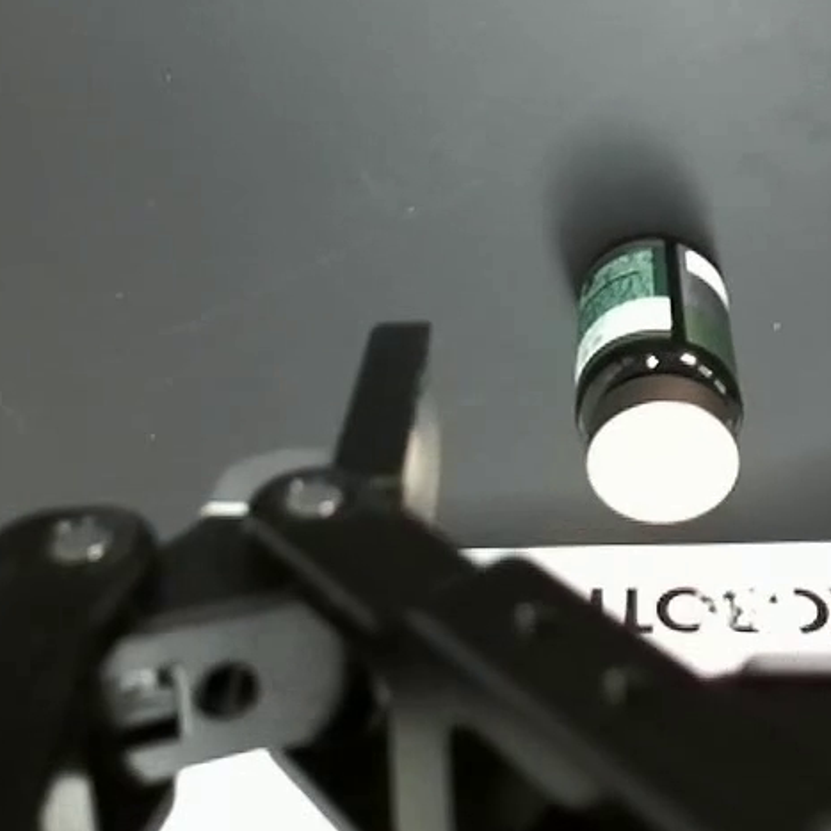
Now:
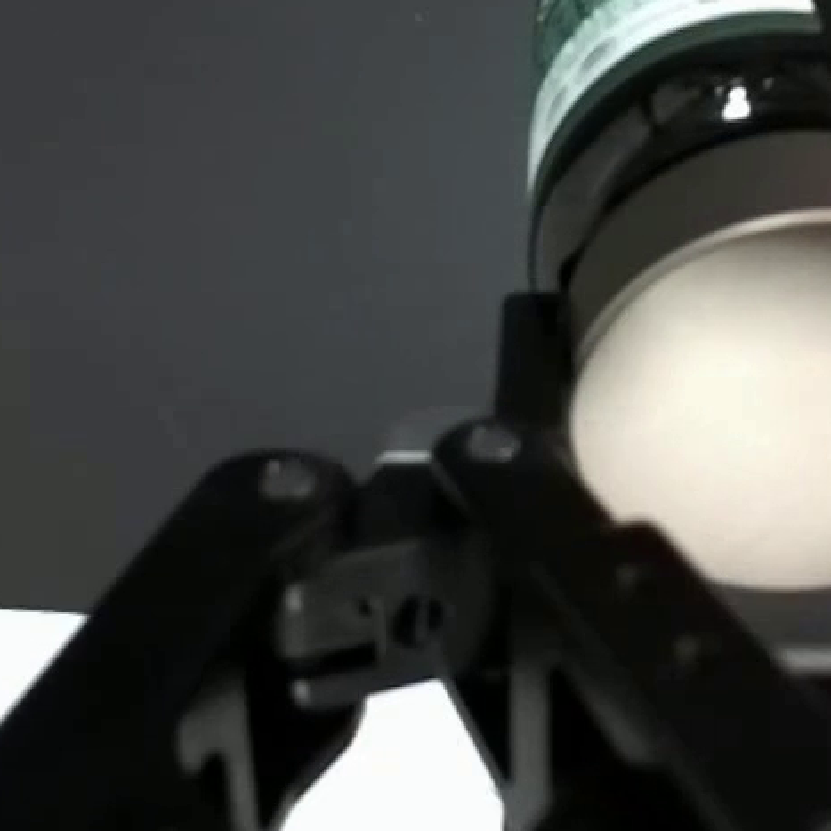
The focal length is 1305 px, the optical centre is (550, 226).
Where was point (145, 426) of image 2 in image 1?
out of view
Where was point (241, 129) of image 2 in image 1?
[37, 163]
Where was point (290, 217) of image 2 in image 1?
[83, 231]
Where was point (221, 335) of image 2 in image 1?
[36, 326]
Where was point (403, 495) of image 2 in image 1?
on the gripper
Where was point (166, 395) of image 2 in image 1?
out of view
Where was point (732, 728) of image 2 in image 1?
on the gripper
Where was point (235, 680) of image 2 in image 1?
on the gripper
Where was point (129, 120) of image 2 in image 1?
out of view
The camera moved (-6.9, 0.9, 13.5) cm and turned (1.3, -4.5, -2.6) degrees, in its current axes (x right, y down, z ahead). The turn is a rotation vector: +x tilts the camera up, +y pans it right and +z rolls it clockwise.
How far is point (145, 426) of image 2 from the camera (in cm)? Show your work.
Match in image 1: out of view, so can't triangulate
Depth ≈ 50.2 cm
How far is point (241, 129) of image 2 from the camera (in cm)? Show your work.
Match in image 1: (37, 163)
Lens distortion: small
Corrected for the turn = (37, 163) rotated by (-1.3, 4.5, 2.6) degrees = (155, 174)
Parallax in x = 155 − 241 = -86 px
Pixels from centre = 155 − 550 = -395 px
Depth = (focal length × move right − pixels from centre × move ahead) / parallax = (1305 × (-6.9) − (-395) × 13.5) / (-86) = (-9004.5 − (-5332.5)) / (-86) = -3672 / (-86) = 42.7 cm
